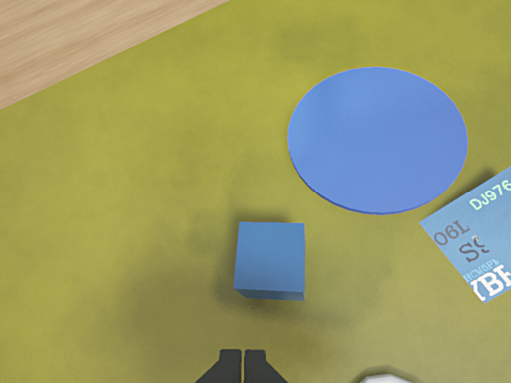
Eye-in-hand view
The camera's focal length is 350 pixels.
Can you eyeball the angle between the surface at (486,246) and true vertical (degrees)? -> 76 deg.
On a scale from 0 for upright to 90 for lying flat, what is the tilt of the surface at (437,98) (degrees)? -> 90 deg.
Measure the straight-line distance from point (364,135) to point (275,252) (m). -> 0.098 metres.
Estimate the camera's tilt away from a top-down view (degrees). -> 26 deg.
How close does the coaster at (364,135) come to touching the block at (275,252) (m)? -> 0.027 metres.
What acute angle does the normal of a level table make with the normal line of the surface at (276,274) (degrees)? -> 0 deg.
